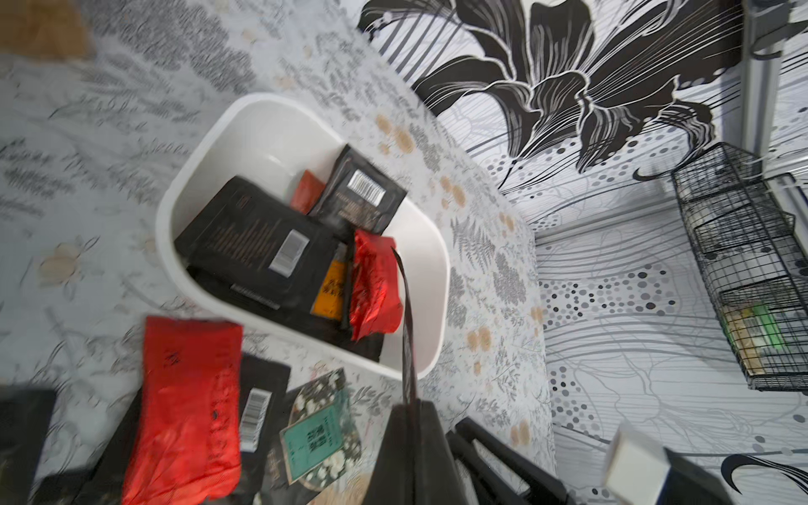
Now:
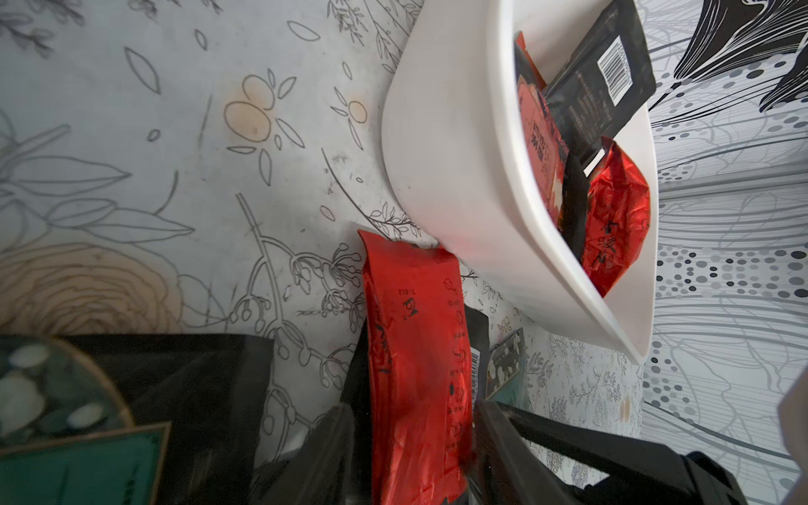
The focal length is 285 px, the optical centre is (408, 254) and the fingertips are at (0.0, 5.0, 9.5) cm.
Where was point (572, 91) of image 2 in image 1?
[337, 203]
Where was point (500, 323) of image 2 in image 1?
[312, 366]
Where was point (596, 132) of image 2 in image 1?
[370, 223]
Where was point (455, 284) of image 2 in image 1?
[231, 343]
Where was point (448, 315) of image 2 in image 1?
[216, 364]
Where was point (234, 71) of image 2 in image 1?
[49, 244]
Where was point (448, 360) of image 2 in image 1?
[211, 395]
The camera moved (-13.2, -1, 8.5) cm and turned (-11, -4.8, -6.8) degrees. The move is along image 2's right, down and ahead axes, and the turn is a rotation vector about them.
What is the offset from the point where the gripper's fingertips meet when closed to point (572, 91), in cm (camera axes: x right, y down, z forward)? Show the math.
In image 1: (337, 203)
Lens distortion: small
Corrected for the turn = (337, 203) rotated by (11, 4.8, 6.8) degrees = (369, 138)
Disparity in x = 369 − 572 = -203 px
Pixels from centre = 369 − 408 = -39 px
Depth = (focal length × move right − pixels from centre × move ahead) / disparity = (285 × (-13.2) − (-39) × 8.5) / (-203) = (-3762 − (-331.5)) / (-203) = -3430.5 / (-203) = 16.9 cm
Right of the camera ≈ 9.8 cm
Down from the camera ≈ -9.1 cm
From the fingertips = (right, down, depth) − fingertips = (9.8, -9.1, 16.9) − (0.0, 5.0, 9.5) = (9.8, -14.1, 7.4) cm
Would closing now pinch that exact spot? no
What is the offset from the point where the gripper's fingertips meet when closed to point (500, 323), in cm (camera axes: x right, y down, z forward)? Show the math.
In image 1: (312, 366)
Lens distortion: small
Corrected for the turn = (312, 366) rotated by (11, 4.8, 6.8) degrees = (333, 295)
Disparity in x = 333 − 500 = -167 px
Pixels from centre = 333 − 408 = -75 px
Depth = (focal length × move right − pixels from centre × move ahead) / disparity = (285 × (-13.2) − (-75) × 8.5) / (-167) = (-3762 − (-637.5)) / (-167) = -3124.5 / (-167) = 18.7 cm
Right of the camera ≈ 6.0 cm
Down from the camera ≈ 4.3 cm
From the fingertips = (right, down, depth) − fingertips = (6.0, 4.3, 18.7) − (0.0, 5.0, 9.5) = (6.0, -0.7, 9.2) cm
Would closing now pinch that exact spot? no
